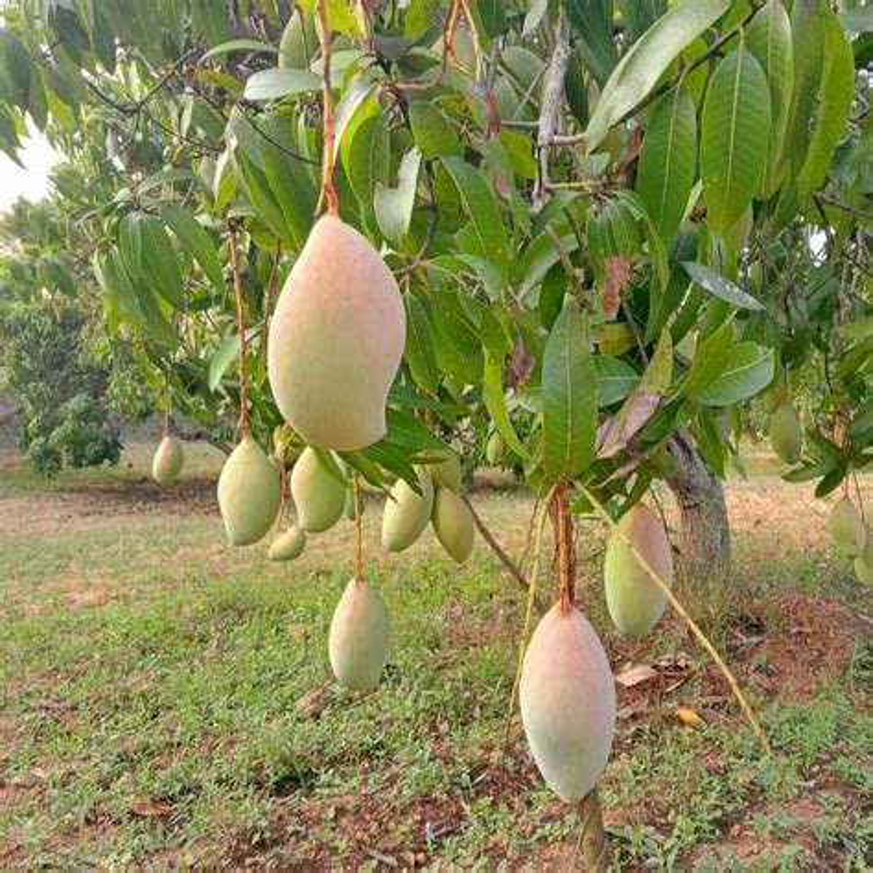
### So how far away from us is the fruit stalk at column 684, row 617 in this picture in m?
0.958 m

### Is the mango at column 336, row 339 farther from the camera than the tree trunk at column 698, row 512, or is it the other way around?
the tree trunk

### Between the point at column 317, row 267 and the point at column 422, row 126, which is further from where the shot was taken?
the point at column 422, row 126

